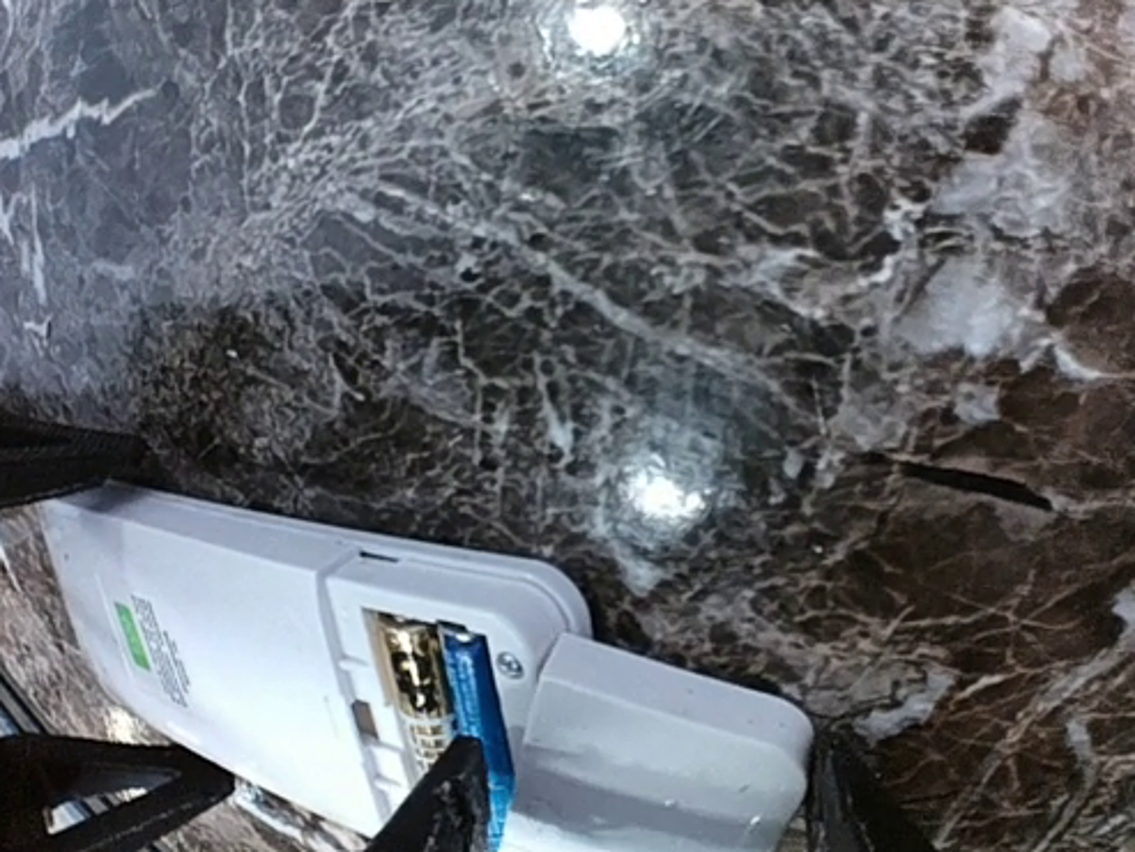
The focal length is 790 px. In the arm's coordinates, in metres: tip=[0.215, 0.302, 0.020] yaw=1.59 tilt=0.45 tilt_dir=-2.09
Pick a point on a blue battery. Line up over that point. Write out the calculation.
Blue battery: at (468, 657)
Going straight down, the gripper lands at: (646, 773)
Offset right in the image ≈ -0.024 m
Offset up in the image ≈ 0.014 m
Image right, in the arm's axes = (cos(yaw), sin(yaw)) = (cos(1.59), sin(1.59)) = (-0.019, 1.000)
Image up, in the arm's axes = (-sin(yaw), cos(yaw)) = (-1.000, -0.019)
Move = offset right × image right + offset up × image up = -0.024 × (-0.019, 1.000) + 0.014 × (-1.000, -0.019) = (-0.014, -0.024) m
Target = tip + move = (0.215, 0.302) + (-0.014, -0.024) = (0.201, 0.278) m
Length of the move = √((-0.014)² + (-0.024)²) = 0.028 m
Lined up already (within 0.02 m)? 0.028 ≥ 0.02, so no
